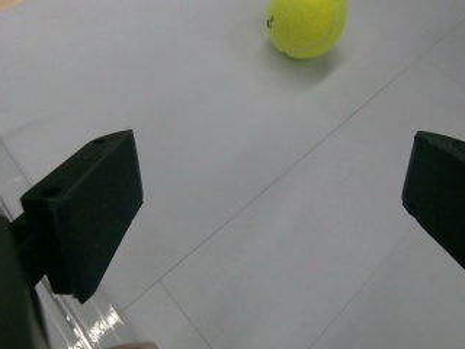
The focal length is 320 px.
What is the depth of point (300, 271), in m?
0.204
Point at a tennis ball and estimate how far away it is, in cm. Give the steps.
Position in the image: (305, 21)
Endpoints: (269, 29), (342, 29)
Span in pixels = 342 - 269 = 73 px
True span: about 5.8 cm
Depth = focal length * true span / span in pixels = 320 * 5.8 / 73 = 25.4 cm
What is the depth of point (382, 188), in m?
0.236
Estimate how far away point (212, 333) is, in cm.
18.3
